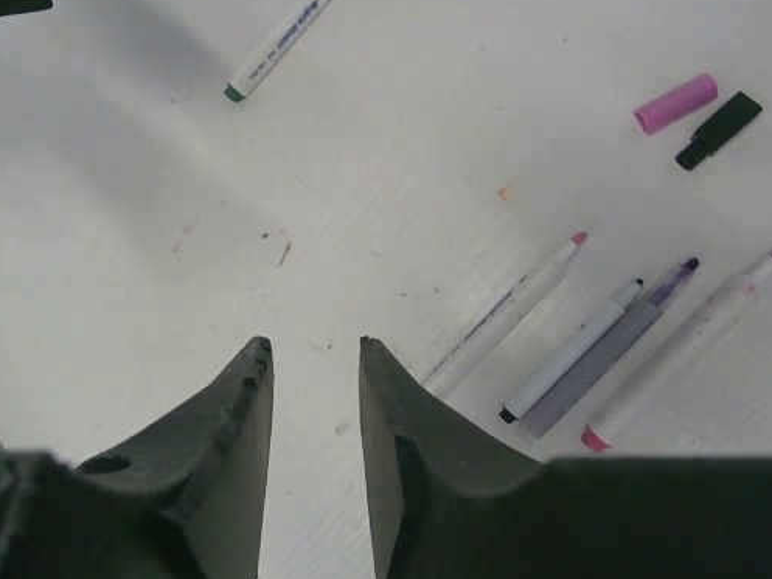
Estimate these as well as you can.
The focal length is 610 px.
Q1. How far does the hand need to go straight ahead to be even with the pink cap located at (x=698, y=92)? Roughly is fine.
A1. 139mm

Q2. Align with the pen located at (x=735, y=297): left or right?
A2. Right

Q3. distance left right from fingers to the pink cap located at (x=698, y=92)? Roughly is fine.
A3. Right: 158mm

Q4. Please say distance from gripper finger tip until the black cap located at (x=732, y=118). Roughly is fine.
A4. 208mm

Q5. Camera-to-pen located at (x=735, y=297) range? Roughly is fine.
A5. 239mm

